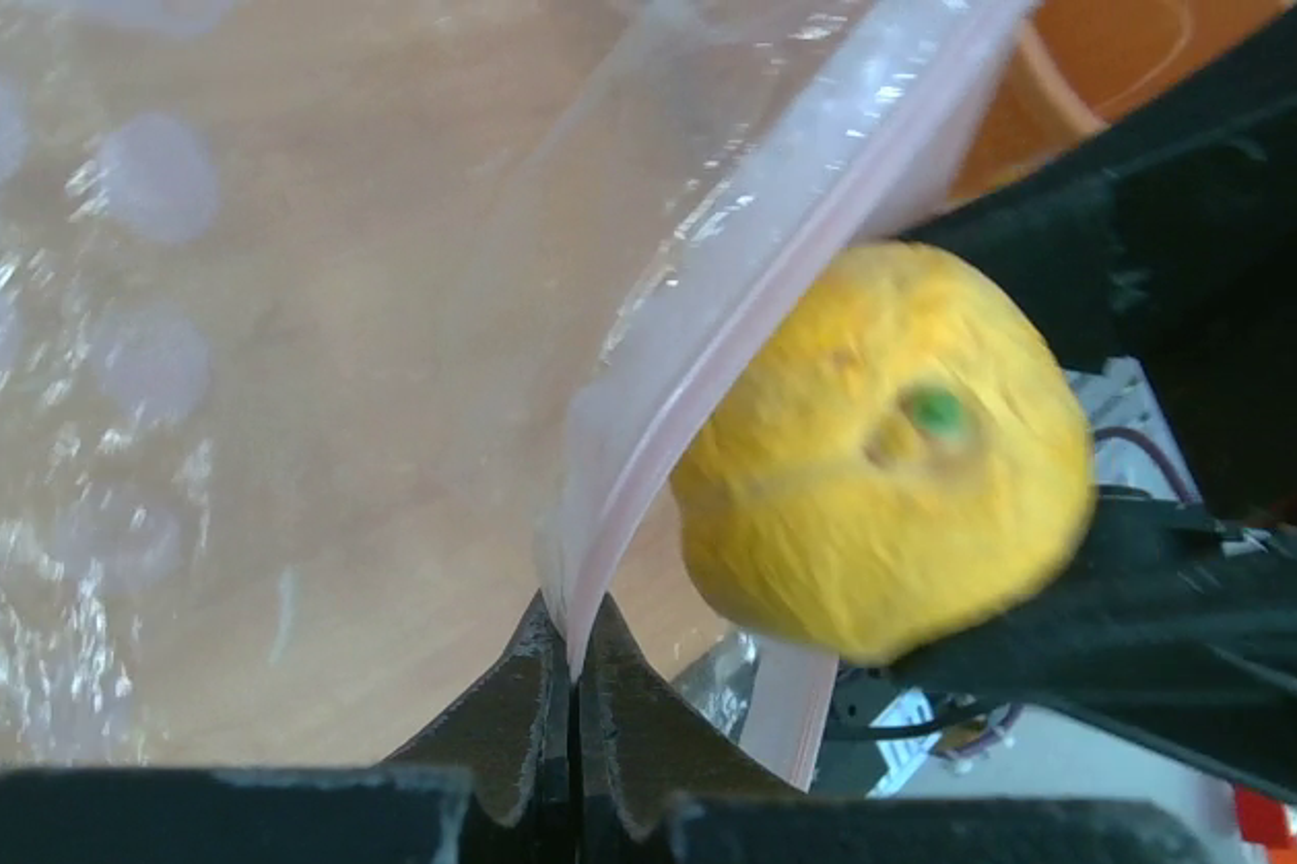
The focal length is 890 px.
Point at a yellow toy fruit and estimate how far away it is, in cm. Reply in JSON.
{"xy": [885, 473], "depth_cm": 10.9}
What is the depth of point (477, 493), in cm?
35.4
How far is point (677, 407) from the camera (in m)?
0.113
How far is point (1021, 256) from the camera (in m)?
0.140
